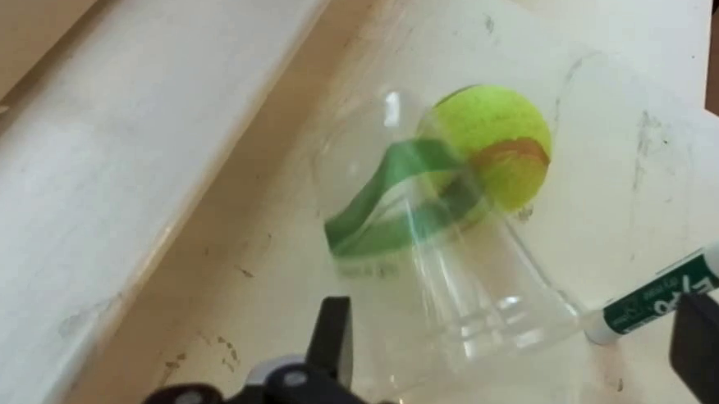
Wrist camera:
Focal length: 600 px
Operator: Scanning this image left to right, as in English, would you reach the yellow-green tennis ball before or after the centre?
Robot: After.
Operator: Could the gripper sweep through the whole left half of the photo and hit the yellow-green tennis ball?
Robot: No.
